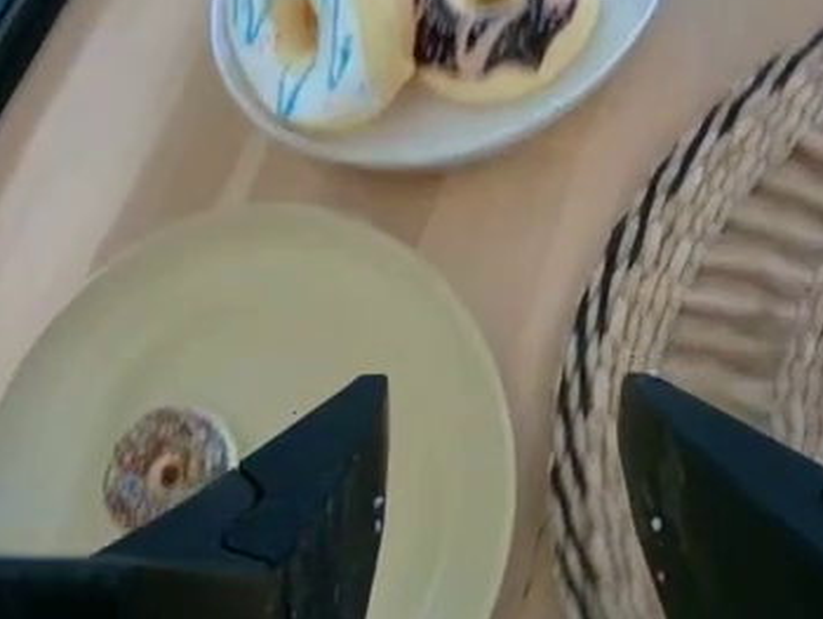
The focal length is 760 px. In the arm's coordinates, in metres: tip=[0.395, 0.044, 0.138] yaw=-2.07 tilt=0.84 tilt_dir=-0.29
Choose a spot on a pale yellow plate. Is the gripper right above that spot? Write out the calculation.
Pale yellow plate: pixel (245, 356)
Spot straight below the gripper: (556, 545)
Error right in the image ≈ -0.107 m
Error up in the image ≈ 0.069 m
Image right, in the arm's axes = (cos(yaw), sin(yaw)) = (cos(-2.07), sin(-2.07)) = (-0.479, -0.878)
Image up, in the arm's axes = (-sin(yaw), cos(yaw)) = (0.878, -0.479)
Move = error right × image right + error up × image up = -0.107 × (-0.479, -0.878) + 0.069 × (0.878, -0.479) = (0.112, 0.061) m
Goal = tip + move = (0.395, 0.044) + (0.112, 0.061) = (0.507, 0.105) m
Length of the move = √(0.112² + 0.061²) = 0.128 m
Lined up (within 0.02 m)? 0.128 ≥ 0.02, so no
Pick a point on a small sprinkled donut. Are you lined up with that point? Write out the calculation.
Small sprinkled donut: pixel (168, 469)
Spot straight below the gripper: (556, 545)
Error right in the image ≈ -0.126 m
Error up in the image ≈ 0.026 m
Image right, in the arm's axes = (cos(yaw), sin(yaw)) = (cos(-2.07), sin(-2.07)) = (-0.479, -0.878)
Image up, in the arm's axes = (-sin(yaw), cos(yaw)) = (0.878, -0.479)
Move = error right × image right + error up × image up = -0.126 × (-0.479, -0.878) + 0.026 × (0.878, -0.479) = (0.083, 0.098) m
Goal = tip + move = (0.395, 0.044) + (0.083, 0.098) = (0.478, 0.142) m
Length of the move = √(0.083² + 0.098²) = 0.128 m
Lined up (within 0.02 m)? 0.128 ≥ 0.02, so no
